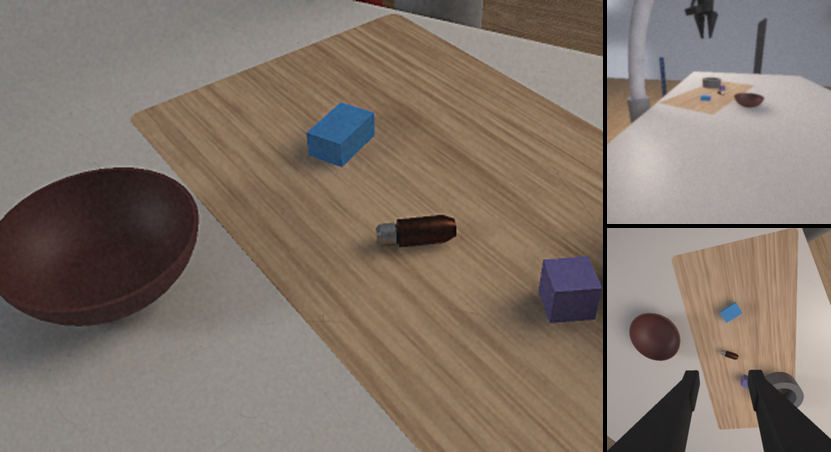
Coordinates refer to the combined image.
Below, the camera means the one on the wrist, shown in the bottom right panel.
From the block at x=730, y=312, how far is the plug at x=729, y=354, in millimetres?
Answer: Approx. 119 mm
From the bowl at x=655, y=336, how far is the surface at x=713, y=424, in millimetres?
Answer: Approx. 390 mm
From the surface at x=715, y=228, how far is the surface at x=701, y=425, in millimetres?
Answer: Approx. 613 mm
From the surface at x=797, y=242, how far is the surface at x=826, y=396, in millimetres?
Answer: Approx. 447 mm
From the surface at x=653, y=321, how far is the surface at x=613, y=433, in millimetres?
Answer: Approx. 566 mm
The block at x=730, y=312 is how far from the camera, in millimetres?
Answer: Approx. 328 mm
